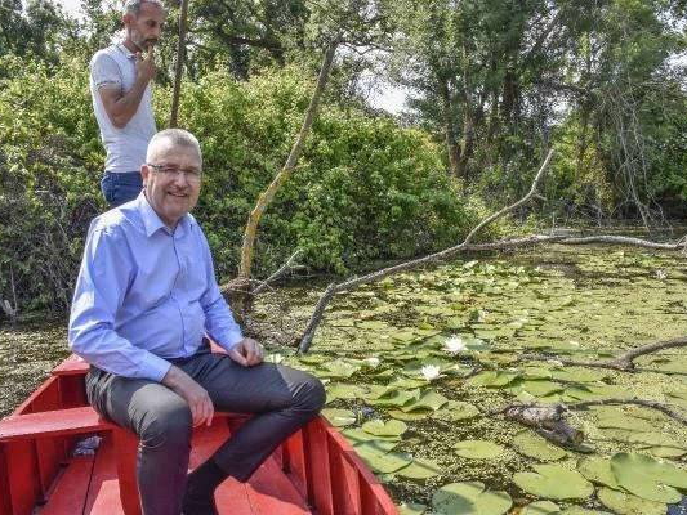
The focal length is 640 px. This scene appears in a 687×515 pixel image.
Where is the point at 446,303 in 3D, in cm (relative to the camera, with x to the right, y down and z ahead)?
(96, 43, 601)

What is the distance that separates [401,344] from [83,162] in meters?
4.02

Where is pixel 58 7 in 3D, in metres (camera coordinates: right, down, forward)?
(-8.91, -7.84, 19.76)

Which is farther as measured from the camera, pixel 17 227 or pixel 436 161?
pixel 436 161

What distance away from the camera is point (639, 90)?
14.0 meters

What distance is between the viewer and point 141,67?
3.00m

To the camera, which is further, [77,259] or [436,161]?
[436,161]

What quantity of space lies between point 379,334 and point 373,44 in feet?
34.4

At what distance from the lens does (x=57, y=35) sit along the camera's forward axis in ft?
61.7

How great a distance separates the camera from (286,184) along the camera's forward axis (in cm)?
766

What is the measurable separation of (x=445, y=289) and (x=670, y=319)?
223 centimetres

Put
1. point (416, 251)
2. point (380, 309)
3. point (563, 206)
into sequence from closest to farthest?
point (380, 309) → point (416, 251) → point (563, 206)

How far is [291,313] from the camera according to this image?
575 centimetres

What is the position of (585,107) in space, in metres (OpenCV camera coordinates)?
(5.58, -3.46, 14.87)

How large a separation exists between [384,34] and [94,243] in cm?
1304

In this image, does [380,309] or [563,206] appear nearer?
[380,309]

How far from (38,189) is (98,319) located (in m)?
4.95

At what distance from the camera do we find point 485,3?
1363 centimetres

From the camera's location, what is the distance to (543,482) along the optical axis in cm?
257

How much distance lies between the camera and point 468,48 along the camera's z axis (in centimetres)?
1416

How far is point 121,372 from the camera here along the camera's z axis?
184 centimetres

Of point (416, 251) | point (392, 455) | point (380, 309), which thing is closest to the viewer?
point (392, 455)

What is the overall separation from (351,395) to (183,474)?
1.90 m
